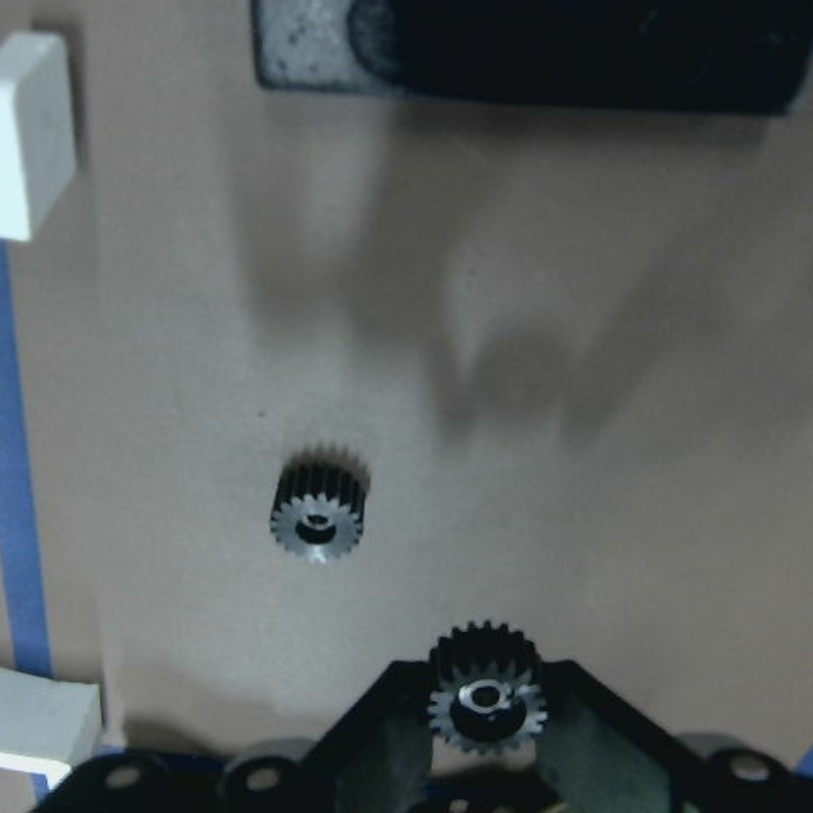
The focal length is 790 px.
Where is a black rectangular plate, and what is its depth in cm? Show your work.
Location: (534, 53)
Opposite edges: (254, 58), (810, 58)
Apparent span = 810 - 254 = 556 px
Real span ~ 8.9 cm
Distance from the camera = focal length * real span / apparent span = 790 * 8.9 / 556 = 12.6 cm
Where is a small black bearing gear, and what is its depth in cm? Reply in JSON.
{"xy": [486, 688], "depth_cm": 13.9}
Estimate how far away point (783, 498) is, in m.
0.20
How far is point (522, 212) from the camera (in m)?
0.15
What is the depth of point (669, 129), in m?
0.15
